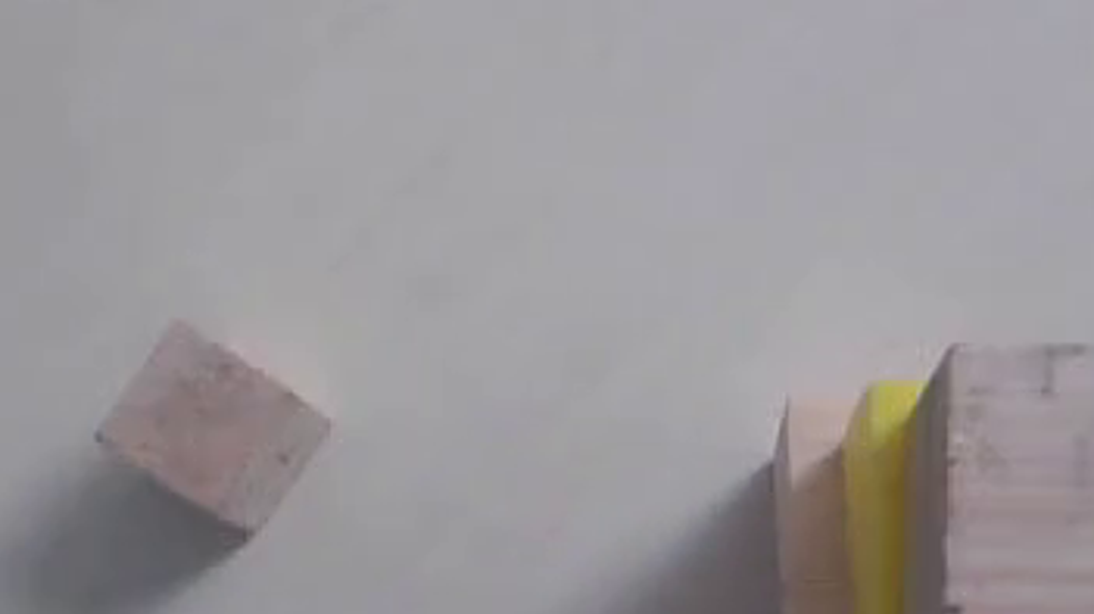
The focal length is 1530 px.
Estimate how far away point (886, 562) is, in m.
0.271
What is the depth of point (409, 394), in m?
0.426
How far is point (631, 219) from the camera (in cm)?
42.7
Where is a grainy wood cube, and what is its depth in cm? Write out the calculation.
Pixel: (201, 422)
Edges: (135, 376), (293, 481)
Apparent size = √((293 - 135)² + (481 - 376)²) = 190 px
Physical size ≈ 5.1 cm
Distance from the camera = focal length × physical size / apparent size = 1530 × 5.1 / 190 = 41.1 cm
